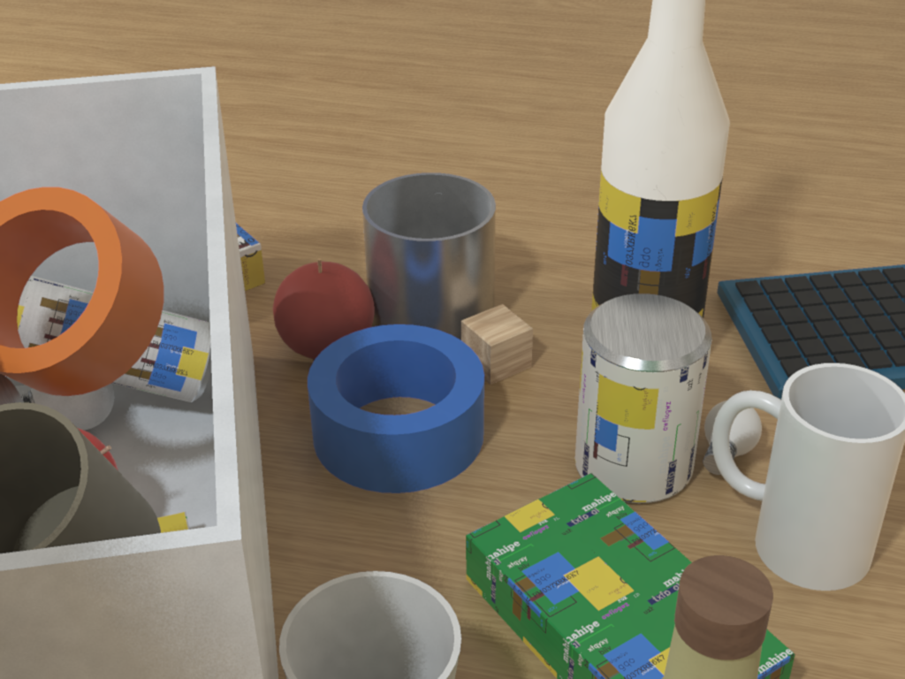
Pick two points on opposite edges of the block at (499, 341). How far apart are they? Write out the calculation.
Physical size: about 4.7 cm
Edge pixels: (486, 310), (514, 373)
Size in pixels = sqrt((514 - 486)^2 + (373 - 310)^2) = 69 px
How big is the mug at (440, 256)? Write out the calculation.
Physical size: about 8.9 cm
Edge pixels: (365, 256), (494, 256)
Size in pixels = 494 - 365 = 129 px
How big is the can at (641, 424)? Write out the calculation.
Physical size: about 12.5 cm
Edge pixels: (636, 502), (650, 294)
Size in pixels = sqrt((650 - 636)^2 + (502 - 294)^2) = 208 px
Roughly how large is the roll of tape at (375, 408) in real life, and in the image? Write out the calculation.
Physical size: about 10.7 cm
Edge pixels: (310, 408), (483, 408)
Size in pixels = 483 - 310 = 173 px
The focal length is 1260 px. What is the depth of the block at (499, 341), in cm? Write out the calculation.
Distance from the camera = focal length * physical size / size in pixels = 1260 * 4.7 / 69 = 85.8 cm
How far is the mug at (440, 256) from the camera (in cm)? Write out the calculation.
Distance from the camera = focal length * physical size / size in pixels = 1260 * 8.9 / 129 = 86.9 cm
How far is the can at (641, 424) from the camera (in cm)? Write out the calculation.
Distance from the camera = focal length * physical size / size in pixels = 1260 * 12.5 / 208 = 75.7 cm
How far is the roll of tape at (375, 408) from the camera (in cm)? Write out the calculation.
Distance from the camera = focal length * physical size / size in pixels = 1260 * 10.7 / 173 = 77.9 cm
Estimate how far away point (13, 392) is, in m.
0.67
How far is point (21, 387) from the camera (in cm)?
86.0
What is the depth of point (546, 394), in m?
0.85
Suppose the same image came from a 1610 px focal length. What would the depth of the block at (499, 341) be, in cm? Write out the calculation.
Distance from the camera = focal length * physical size / size in pixels = 1610 * 4.7 / 69 = 109.7 cm
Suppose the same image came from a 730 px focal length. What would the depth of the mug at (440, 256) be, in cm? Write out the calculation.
Distance from the camera = focal length * physical size / size in pixels = 730 * 8.9 / 129 = 50.4 cm
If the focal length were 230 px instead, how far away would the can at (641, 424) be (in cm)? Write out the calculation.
Distance from the camera = focal length * physical size / size in pixels = 230 * 12.5 / 208 = 13.8 cm
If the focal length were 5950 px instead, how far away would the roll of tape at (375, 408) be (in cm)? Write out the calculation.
Distance from the camera = focal length * physical size / size in pixels = 5950 * 10.7 / 173 = 368.0 cm
